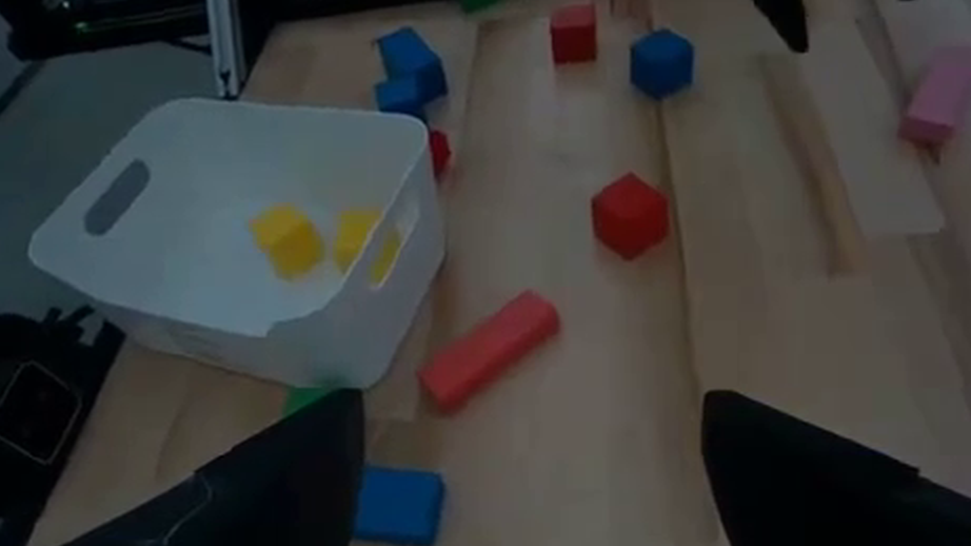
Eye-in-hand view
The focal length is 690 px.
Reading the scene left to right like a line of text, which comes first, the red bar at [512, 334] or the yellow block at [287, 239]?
the yellow block
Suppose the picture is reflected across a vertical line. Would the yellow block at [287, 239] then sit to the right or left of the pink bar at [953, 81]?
right
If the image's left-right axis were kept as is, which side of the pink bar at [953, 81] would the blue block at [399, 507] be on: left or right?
left
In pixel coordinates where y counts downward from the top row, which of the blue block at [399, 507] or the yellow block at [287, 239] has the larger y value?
the blue block
